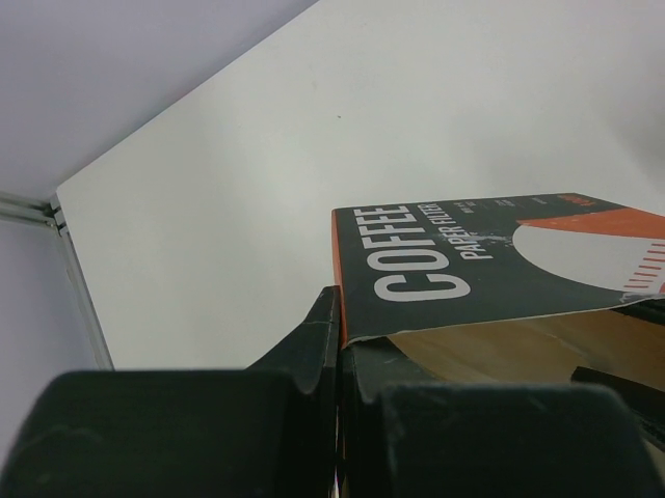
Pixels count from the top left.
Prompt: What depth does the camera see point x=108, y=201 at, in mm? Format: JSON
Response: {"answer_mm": 593}

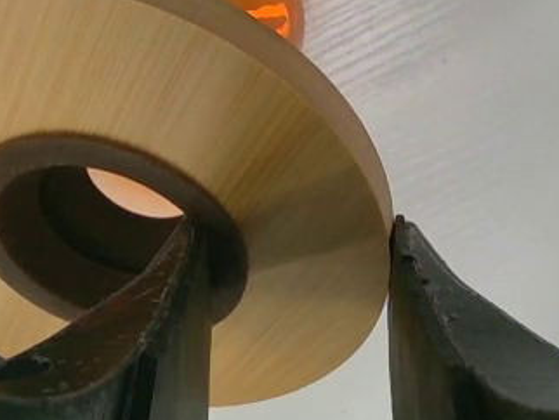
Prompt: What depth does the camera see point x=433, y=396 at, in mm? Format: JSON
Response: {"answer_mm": 87}

